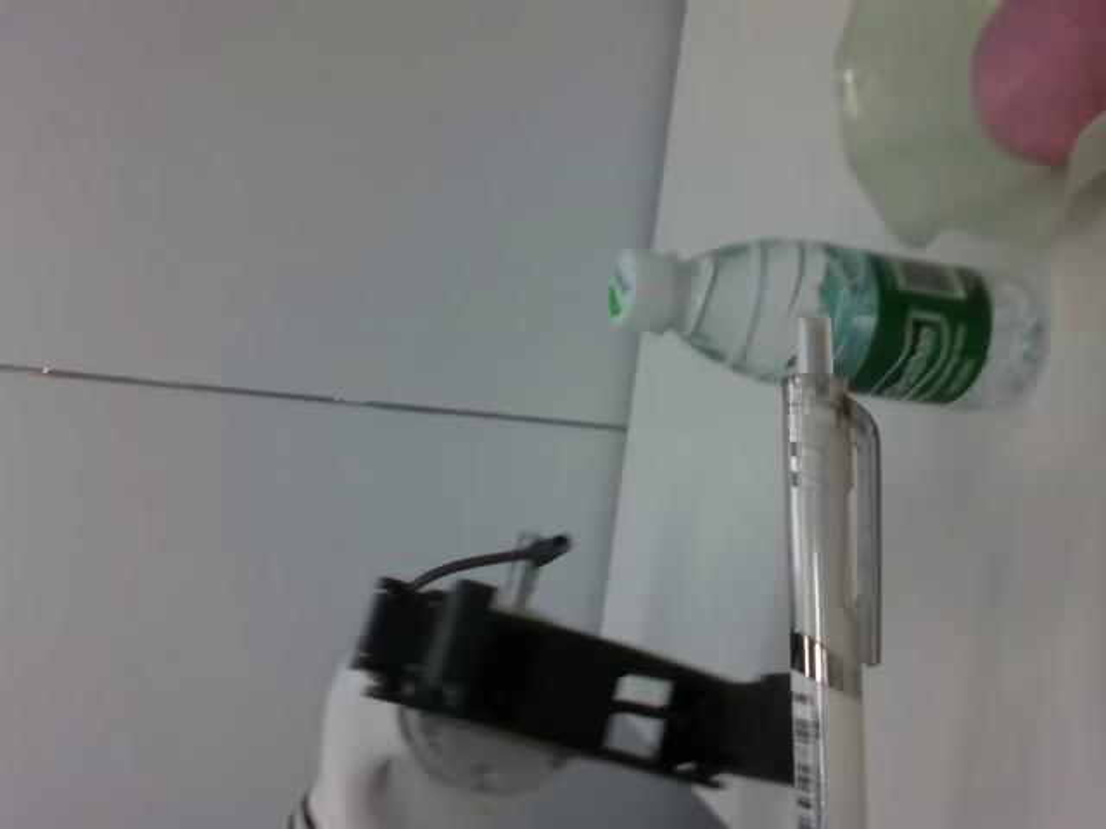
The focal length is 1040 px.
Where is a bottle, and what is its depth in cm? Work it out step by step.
Position in the image: (927, 332)
Endpoints: (609, 287), (1044, 346)
Size in the image = sqrt((1044 - 609)**2 + (346 - 287)**2) = 439 px
Real size ~ 18.0 cm
Distance = focal length * real size / size in the image = 1040 * 18.0 / 439 = 42.6 cm
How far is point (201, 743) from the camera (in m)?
0.822
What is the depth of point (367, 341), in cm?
83.1
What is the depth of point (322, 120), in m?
0.806
